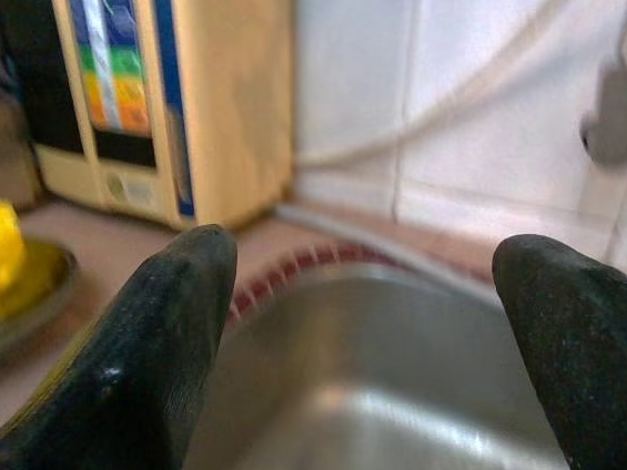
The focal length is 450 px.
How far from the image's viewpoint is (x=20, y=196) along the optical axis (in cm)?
42.1

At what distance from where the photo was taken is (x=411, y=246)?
390 mm

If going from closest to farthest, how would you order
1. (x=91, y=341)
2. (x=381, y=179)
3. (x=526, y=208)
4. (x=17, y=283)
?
(x=91, y=341)
(x=17, y=283)
(x=526, y=208)
(x=381, y=179)

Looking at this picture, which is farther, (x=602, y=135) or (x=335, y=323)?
(x=335, y=323)

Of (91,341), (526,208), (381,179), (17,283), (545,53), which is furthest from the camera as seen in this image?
(381,179)

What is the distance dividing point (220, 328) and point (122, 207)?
1.111ft

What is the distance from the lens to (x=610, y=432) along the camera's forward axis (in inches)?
2.50

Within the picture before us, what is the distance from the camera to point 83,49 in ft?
1.12

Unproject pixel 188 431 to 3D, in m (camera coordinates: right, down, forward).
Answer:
(-0.020, 0.032, 0.073)

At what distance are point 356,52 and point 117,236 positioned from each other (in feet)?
0.91

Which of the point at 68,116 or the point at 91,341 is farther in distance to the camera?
the point at 68,116

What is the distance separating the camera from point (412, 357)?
0.39m

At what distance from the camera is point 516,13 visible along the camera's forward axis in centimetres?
33.2

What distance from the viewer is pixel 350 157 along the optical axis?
0.45 metres

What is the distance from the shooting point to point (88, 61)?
0.34m

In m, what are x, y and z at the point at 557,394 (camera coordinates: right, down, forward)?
(0.042, 0.028, 0.076)

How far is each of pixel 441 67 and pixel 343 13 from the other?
0.348 feet

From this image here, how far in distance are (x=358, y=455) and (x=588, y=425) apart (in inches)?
13.69

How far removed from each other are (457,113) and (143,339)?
0.37 m

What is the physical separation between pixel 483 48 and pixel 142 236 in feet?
1.09

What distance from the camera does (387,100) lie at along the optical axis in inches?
16.11

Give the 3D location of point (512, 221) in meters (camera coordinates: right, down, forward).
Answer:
(0.177, -0.012, 0.389)

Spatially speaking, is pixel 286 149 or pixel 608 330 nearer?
pixel 608 330
